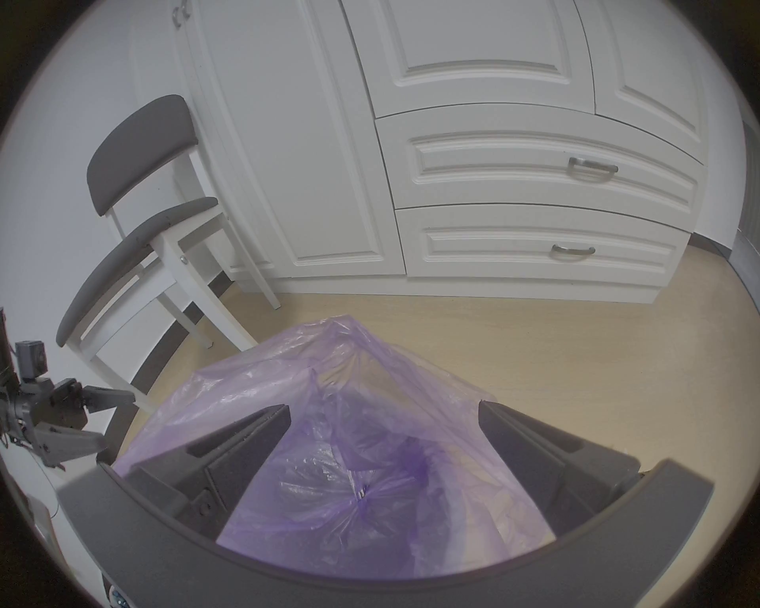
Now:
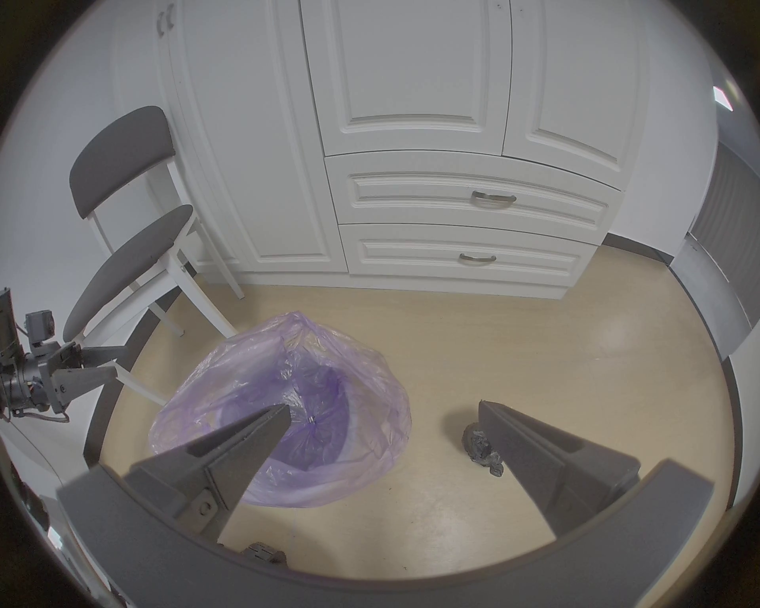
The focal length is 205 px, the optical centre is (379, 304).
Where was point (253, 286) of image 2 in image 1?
[291, 296]
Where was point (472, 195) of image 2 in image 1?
[568, 162]
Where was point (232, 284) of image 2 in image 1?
[266, 291]
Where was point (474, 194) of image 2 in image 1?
[571, 161]
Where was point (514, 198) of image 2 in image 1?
[616, 169]
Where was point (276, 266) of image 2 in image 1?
[316, 270]
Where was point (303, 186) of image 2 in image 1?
[348, 162]
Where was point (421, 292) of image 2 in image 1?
[497, 299]
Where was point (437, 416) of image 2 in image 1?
hidden
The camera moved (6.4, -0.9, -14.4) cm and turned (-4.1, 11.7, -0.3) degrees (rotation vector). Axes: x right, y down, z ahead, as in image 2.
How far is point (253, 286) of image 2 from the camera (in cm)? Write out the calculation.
Match in image 1: (291, 296)
Lens distortion: too large to triangulate
Depth ~ 80.9 cm
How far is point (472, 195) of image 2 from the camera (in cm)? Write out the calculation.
Match in image 1: (568, 162)
Lens distortion: too large to triangulate
Depth ~ 42.2 cm
